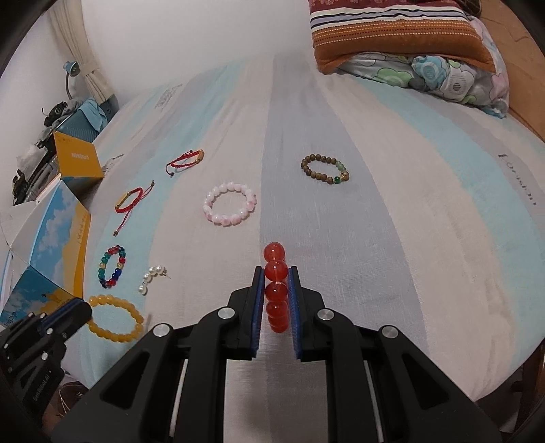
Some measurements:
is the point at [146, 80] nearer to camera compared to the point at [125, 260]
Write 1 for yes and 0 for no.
0
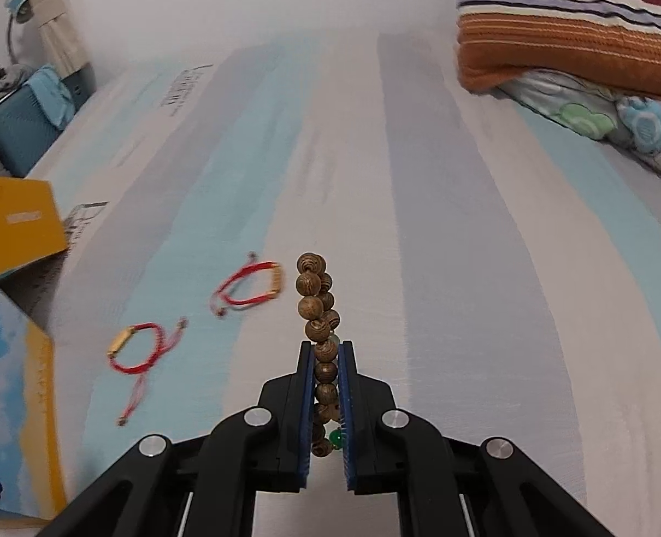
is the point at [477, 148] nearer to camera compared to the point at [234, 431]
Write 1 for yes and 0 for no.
0
